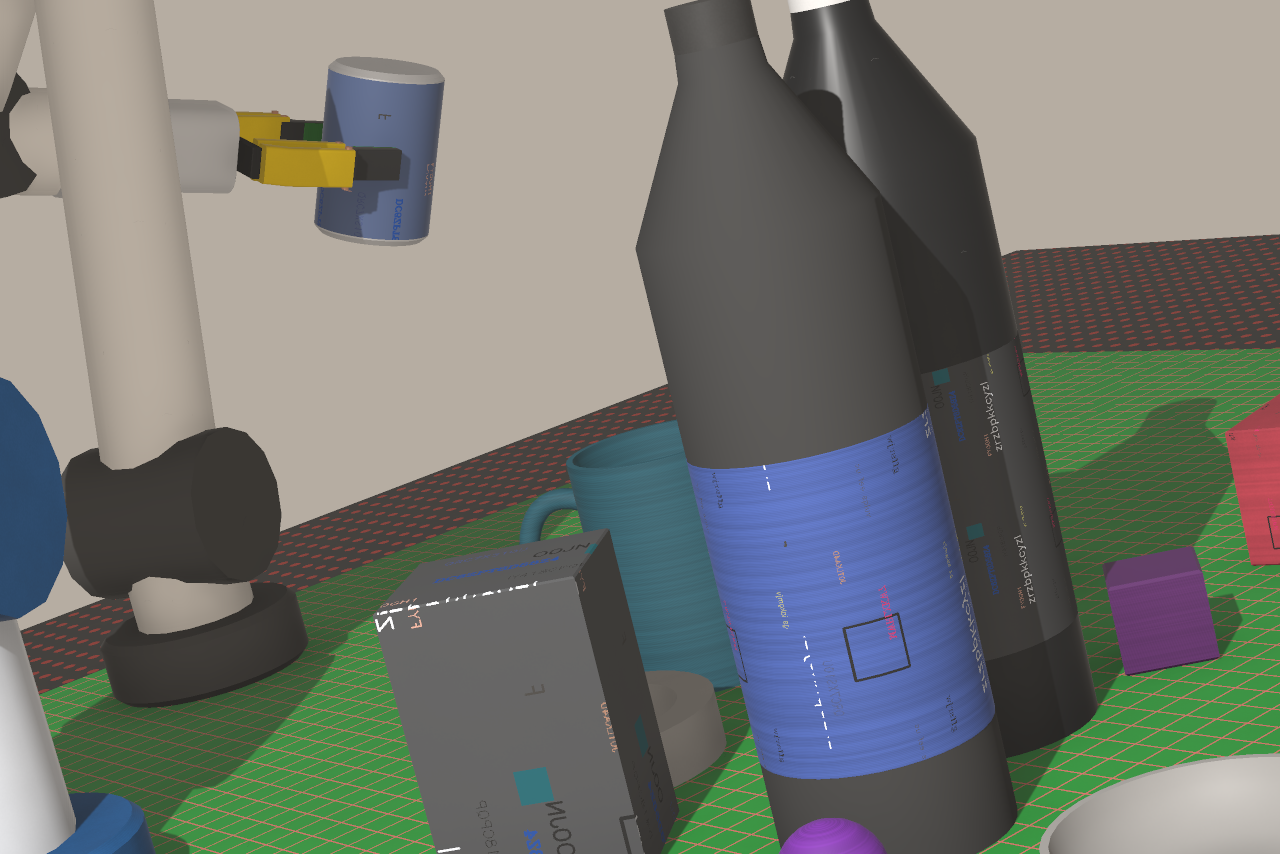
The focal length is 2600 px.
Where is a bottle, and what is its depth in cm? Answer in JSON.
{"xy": [815, 459], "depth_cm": 88.3}
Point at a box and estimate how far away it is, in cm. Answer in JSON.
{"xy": [528, 702], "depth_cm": 96.2}
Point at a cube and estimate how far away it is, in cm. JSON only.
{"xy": [1161, 611], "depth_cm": 105.6}
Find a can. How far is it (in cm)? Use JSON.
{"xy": [382, 119], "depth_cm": 162.7}
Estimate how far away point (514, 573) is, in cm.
97.4
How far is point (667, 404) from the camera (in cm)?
634.3
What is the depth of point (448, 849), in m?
0.98
